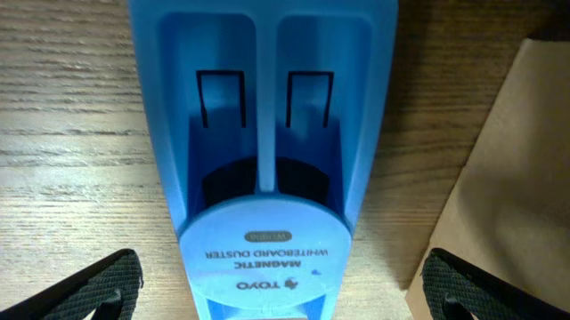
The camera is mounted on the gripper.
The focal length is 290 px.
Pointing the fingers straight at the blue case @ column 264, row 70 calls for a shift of 0.4 cm to the left and 6.2 cm up.
